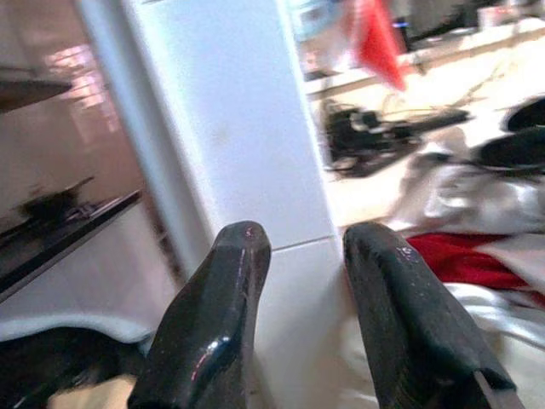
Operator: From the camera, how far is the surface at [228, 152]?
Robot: 33.6 cm
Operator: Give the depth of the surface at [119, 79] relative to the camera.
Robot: 34.3 cm
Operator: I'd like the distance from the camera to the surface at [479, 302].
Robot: 25.7 cm
